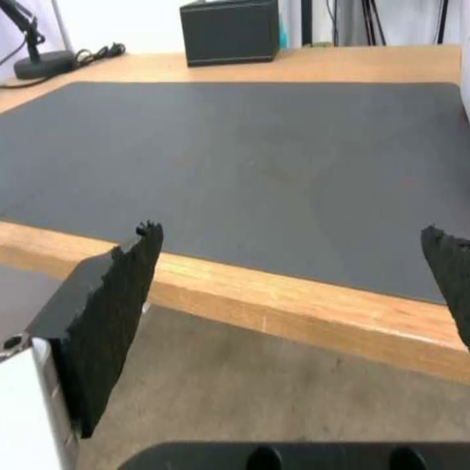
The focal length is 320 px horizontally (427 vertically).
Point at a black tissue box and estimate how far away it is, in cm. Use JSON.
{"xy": [226, 31], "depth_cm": 69.6}
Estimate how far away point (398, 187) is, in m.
0.343
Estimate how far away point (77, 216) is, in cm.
35.8
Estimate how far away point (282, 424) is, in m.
1.008
